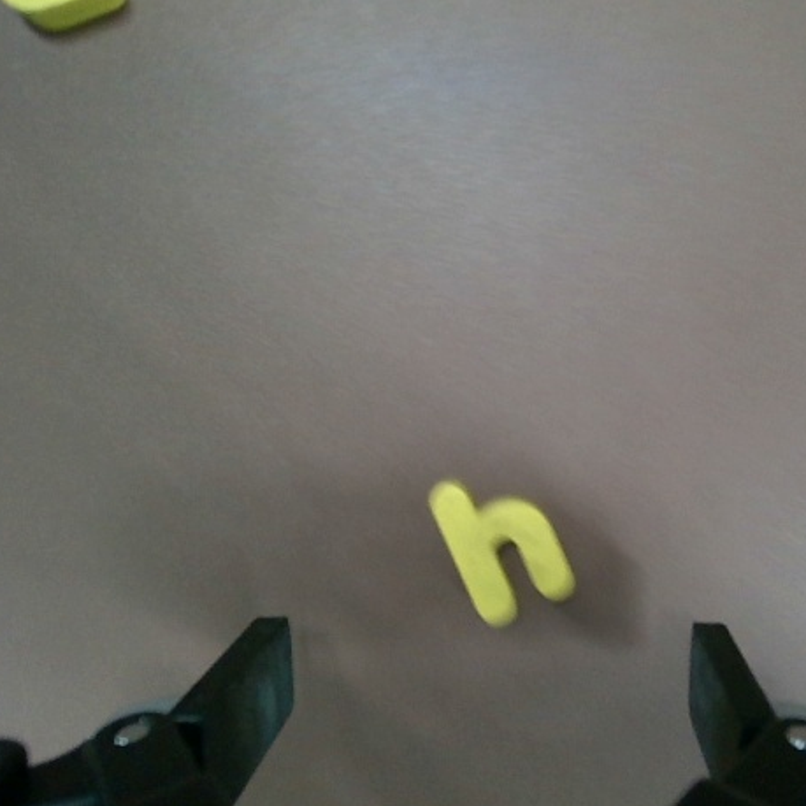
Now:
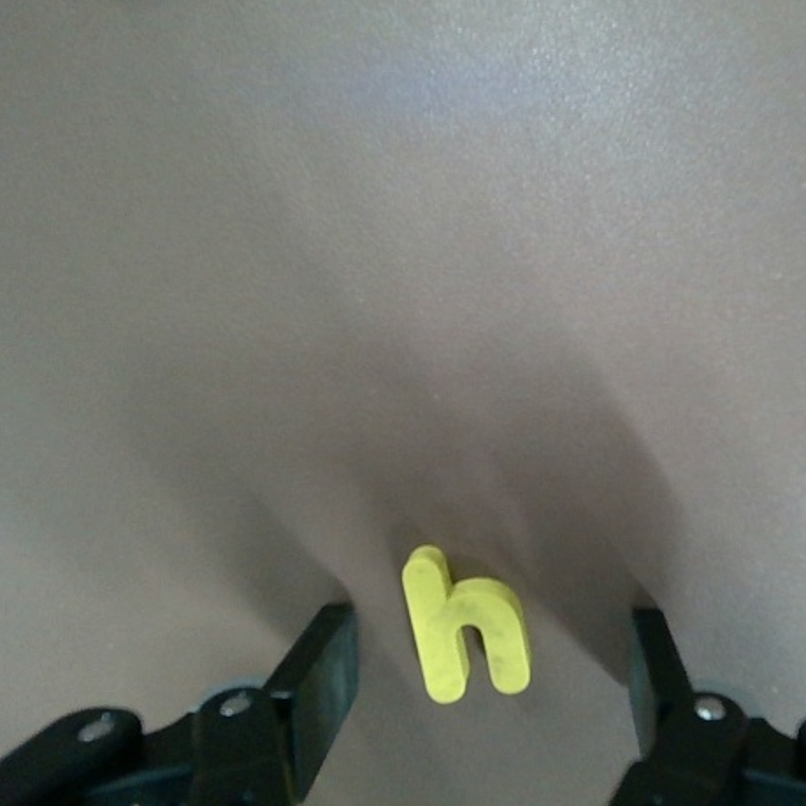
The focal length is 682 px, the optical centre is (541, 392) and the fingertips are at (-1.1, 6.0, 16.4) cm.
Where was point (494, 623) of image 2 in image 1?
[529, 533]
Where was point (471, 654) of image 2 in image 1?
[512, 571]
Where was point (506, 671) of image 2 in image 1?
[549, 576]
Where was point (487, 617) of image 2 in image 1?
[521, 529]
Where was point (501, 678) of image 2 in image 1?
[547, 587]
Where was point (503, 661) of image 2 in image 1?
[543, 567]
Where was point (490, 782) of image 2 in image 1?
[560, 706]
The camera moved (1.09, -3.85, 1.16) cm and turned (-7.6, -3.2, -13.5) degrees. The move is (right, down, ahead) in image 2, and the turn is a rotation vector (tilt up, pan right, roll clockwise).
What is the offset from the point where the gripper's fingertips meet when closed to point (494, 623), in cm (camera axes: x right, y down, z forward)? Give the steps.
Same point in image 1: (529, 533)
Lens distortion: small
Corrected for the turn = (529, 533) rotated by (7.6, 3.2, 13.5) degrees = (545, 439)
Disparity in y = 439 - 623 = -184 px
Pixels from centre = 439 - 392 = 47 px
Depth = (focal length * move down - pixels from centre * move ahead) / disparity = (682 * (-3.85) - 47 * 1.16) / (-184) = (-2625.7 - 54.52) / (-184) = -2680.22 / (-184) = 14.6 cm
Right of the camera = (x - centre x) * depth / focal length = (494 - 541) * 14.6 / 682 = -1.0 cm
Down from the camera = (y - centre y) * depth / focal length = (623 - 392) * 14.6 / 682 = 4.9 cm
From the fingertips = (right, down, depth) - fingertips = (-1.0, 4.9, 14.6) - (-1.1, 6.0, 16.4) = (0.1, -1.1, -1.8) cm
Would the fingertips close on that exact spot? maybe
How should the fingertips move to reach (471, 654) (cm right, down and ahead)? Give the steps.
Same point in image 1: (512, 571)
Lens distortion: small
Corrected for the turn = (512, 571) rotated by (7.6, 3.2, 13.5) degrees = (521, 471)
Disparity in y = 471 - 654 = -183 px
Pixels from centre = 471 - 392 = 79 px
Depth = (focal length * move down - pixels from centre * move ahead) / disparity = (682 * (-3.85) - 79 * 1.16) / (-183) = (-2625.7 - 91.64) / (-183) = -2717.34 / (-183) = 14.8 cm
Right of the camera = (x - centre x) * depth / focal length = (471 - 541) * 14.8 / 682 = -1.5 cm
Down from the camera = (y - centre y) * depth / focal length = (654 - 392) * 14.8 / 682 = 5.7 cm
From the fingertips = (right, down, depth) - fingertips = (-1.5, 5.7, 14.8) - (-1.1, 6.0, 16.4) = (-0.4, -0.3, -1.6) cm
Would the fingertips close on that exact spot? yes
